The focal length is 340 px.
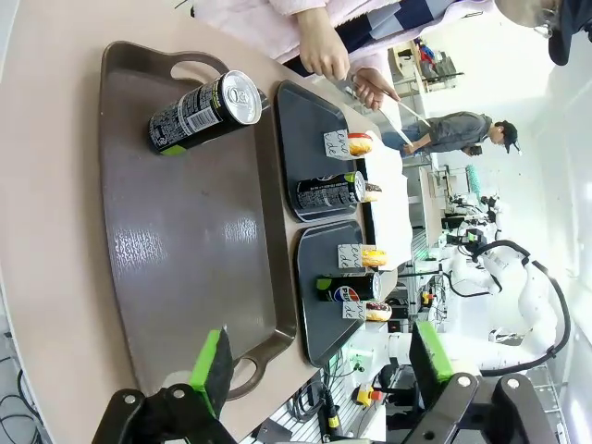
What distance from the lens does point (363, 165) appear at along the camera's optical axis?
0.856 meters

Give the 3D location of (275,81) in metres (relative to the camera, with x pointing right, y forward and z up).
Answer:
(-0.037, 0.564, 0.259)

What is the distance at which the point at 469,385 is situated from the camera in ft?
0.305

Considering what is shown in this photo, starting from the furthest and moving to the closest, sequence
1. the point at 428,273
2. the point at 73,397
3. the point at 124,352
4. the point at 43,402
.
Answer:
the point at 428,273
the point at 124,352
the point at 73,397
the point at 43,402

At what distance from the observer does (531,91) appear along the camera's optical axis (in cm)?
330.2

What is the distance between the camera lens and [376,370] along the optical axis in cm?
113.4

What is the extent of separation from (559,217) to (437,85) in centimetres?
244.5

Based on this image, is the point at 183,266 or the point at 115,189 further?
the point at 183,266

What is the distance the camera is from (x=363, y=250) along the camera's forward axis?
28.22 inches

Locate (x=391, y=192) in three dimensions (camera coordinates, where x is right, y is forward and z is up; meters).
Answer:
(0.313, 1.065, 0.111)

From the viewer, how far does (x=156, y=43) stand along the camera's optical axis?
0.336m

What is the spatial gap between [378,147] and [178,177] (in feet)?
2.663

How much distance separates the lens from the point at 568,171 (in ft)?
10.597

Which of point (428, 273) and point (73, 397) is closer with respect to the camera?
point (73, 397)

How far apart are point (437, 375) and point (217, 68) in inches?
15.90

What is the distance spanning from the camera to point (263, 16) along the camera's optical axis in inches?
21.65

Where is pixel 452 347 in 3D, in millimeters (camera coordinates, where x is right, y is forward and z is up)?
(524, 991, -403)

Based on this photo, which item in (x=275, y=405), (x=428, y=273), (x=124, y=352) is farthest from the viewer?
(x=428, y=273)

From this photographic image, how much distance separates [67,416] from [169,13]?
46.6 cm

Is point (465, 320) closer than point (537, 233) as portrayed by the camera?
Yes

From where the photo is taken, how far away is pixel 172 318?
334mm

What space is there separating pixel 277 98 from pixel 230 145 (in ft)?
0.537

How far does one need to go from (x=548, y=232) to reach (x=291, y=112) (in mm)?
4704
